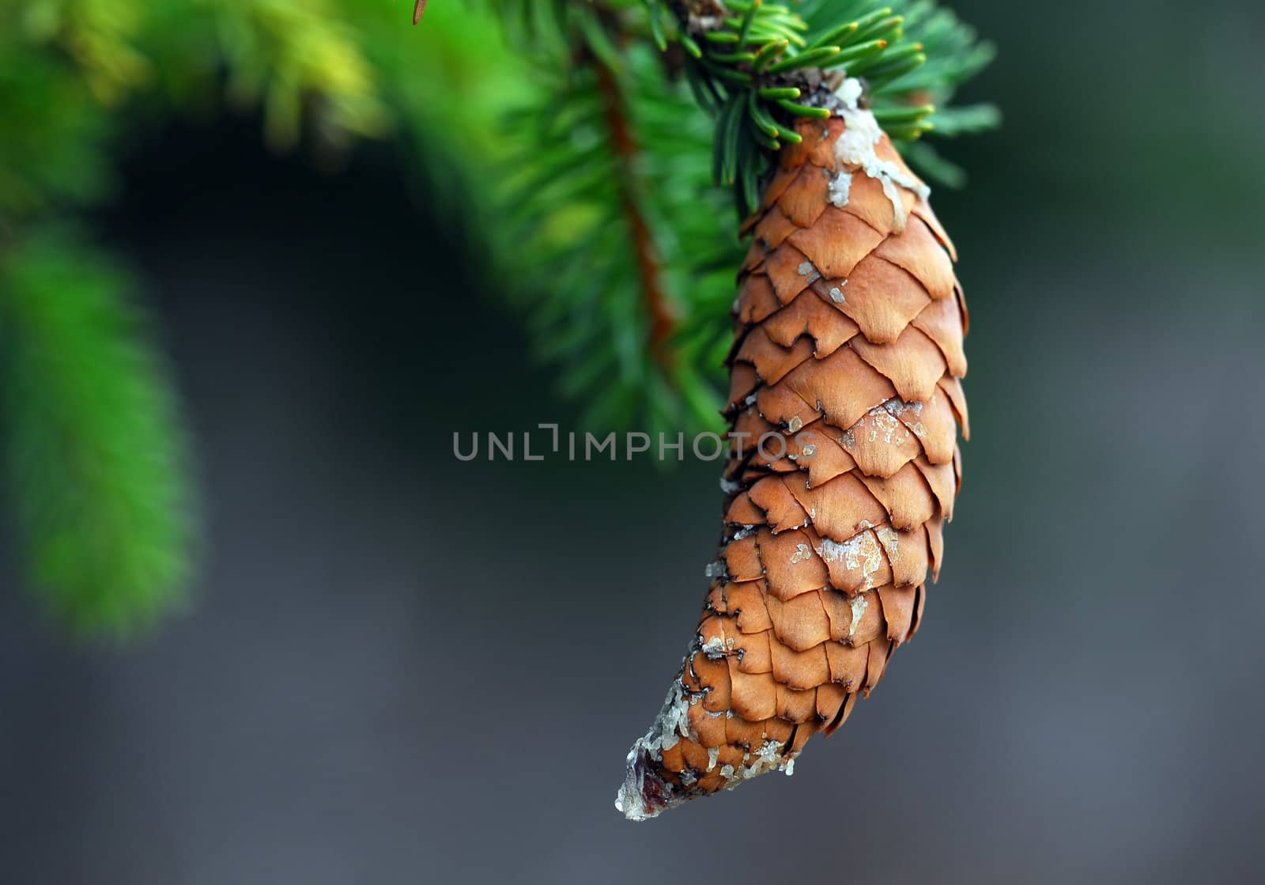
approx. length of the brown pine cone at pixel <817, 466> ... 11.3 cm.
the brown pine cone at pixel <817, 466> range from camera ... 19.6 cm.
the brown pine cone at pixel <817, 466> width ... 3.7 cm.
